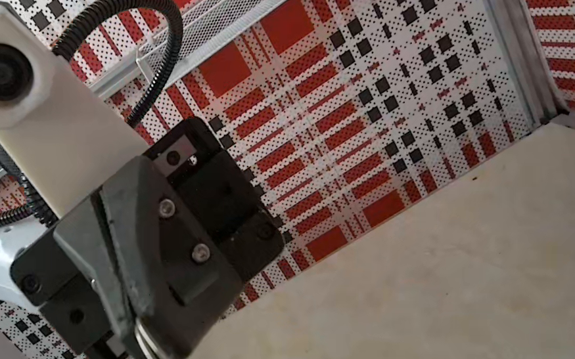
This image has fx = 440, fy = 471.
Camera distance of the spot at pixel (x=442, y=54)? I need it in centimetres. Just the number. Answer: 77.9
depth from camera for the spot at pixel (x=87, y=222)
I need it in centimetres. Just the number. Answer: 14.9
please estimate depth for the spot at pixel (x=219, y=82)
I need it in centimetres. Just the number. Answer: 70.2
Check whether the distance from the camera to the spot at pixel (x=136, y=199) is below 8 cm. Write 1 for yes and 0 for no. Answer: 0
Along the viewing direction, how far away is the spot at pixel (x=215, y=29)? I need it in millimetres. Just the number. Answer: 631
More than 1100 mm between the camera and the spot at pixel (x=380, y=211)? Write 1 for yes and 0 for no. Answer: 0
